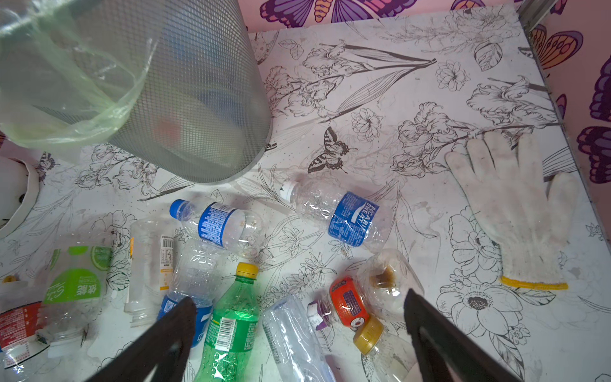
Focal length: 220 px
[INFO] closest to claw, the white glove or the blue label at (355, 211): The blue label.
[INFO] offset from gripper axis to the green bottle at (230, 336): Left 8.5 centimetres, then down 17.6 centimetres.
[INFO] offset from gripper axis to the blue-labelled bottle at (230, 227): Left 9.9 centimetres, then down 9.2 centimetres.
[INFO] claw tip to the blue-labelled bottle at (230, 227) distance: 22.6 centimetres.
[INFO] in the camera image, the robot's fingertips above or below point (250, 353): Above.
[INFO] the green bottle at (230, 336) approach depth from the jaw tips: 9.3 centimetres.
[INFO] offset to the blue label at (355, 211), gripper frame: Right 7.0 centimetres, then down 6.3 centimetres, then forward 17.5 centimetres.
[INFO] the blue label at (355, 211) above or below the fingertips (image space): Above.
